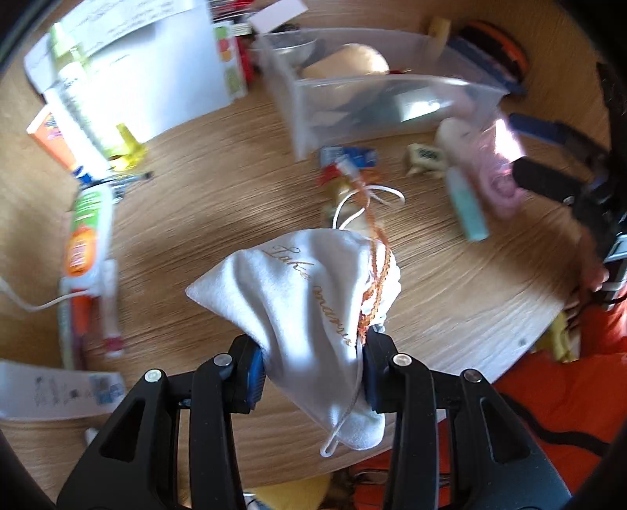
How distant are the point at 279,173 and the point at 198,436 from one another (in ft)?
0.611

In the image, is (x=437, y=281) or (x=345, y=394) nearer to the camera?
(x=345, y=394)

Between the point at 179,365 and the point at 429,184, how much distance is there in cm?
24.1

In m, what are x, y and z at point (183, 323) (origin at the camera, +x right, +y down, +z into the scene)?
(-0.090, 0.049, 0.145)

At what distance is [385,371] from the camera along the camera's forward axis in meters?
0.073

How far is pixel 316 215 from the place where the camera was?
0.570ft

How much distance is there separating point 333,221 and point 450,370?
132 millimetres

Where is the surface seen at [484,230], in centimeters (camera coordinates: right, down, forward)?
(13.6, -1.8, 15.5)

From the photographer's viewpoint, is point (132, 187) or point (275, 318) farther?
point (132, 187)

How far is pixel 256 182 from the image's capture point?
18.8cm

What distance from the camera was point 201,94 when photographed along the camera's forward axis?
0.208 metres

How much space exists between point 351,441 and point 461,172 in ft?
0.731

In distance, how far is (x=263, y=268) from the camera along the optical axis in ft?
0.319

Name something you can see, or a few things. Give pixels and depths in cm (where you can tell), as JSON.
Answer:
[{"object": "white pouch", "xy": [301, 297], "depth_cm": 9.1}, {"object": "clear bin", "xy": [392, 84]}]

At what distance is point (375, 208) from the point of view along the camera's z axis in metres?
0.175

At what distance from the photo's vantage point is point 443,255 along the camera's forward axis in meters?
0.159

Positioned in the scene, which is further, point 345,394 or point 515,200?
point 515,200

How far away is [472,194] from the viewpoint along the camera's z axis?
0.167 meters
